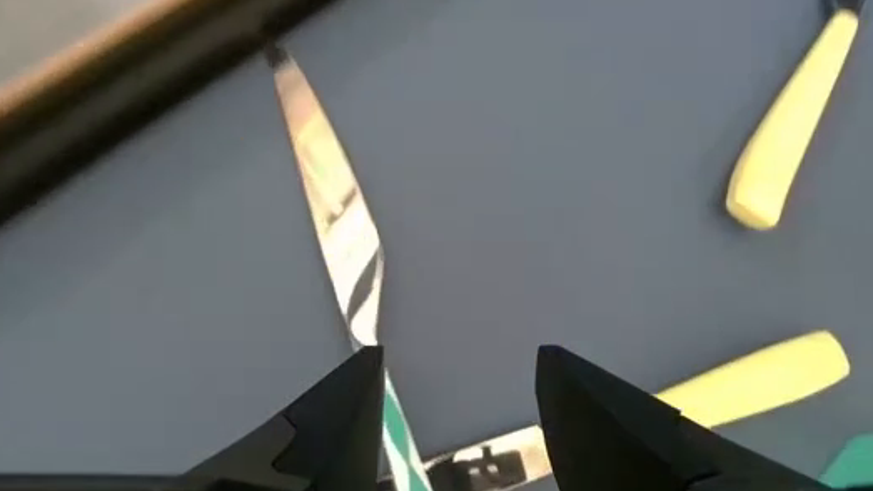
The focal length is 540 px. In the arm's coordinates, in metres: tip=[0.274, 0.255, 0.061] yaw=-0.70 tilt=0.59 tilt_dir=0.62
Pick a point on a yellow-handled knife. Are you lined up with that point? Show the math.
Yellow-handled knife: pixel (768, 161)
Going straight down, the gripper lands at: (408, 378)
Offset right in the picture ~ 0.136 m
Offset up in the picture ~ 0.079 m
Picture right, in the arm's axes = (cos(yaw), sin(yaw)) = (cos(-0.70), sin(-0.70)) = (0.765, -0.644)
Picture up, in the arm's axes = (-sin(yaw), cos(yaw)) = (0.644, 0.765)
Move = offset right * picture right + offset up * picture up = 0.136 * (0.765, -0.644) + 0.079 * (0.644, 0.765) = (0.155, -0.027) m
Goal = tip + move = (0.274, 0.255) + (0.155, -0.027) = (0.429, 0.228) m
Length of the move = sqrt(0.155**2 + (-0.027)**2) = 0.157 m
Lined up (within 0.02 m)? 0.157 >= 0.02, so no
